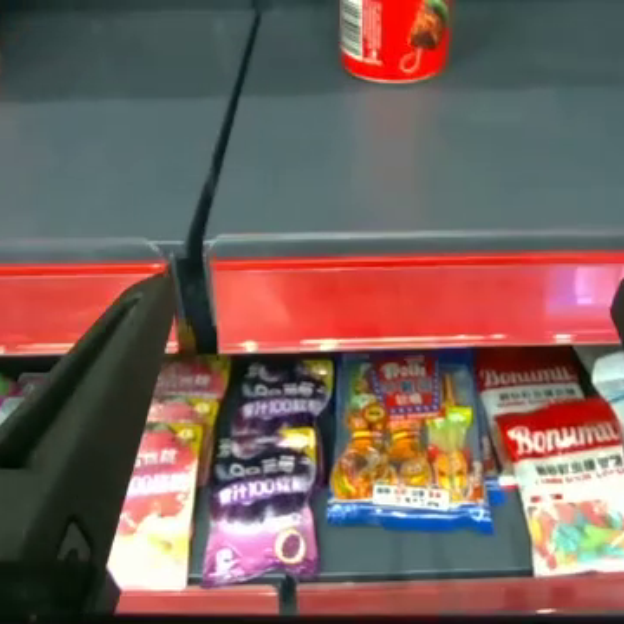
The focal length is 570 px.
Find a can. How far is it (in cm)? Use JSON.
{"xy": [396, 33], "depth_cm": 32.1}
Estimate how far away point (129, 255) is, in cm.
23.5
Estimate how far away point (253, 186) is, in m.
0.262
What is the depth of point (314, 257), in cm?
23.3
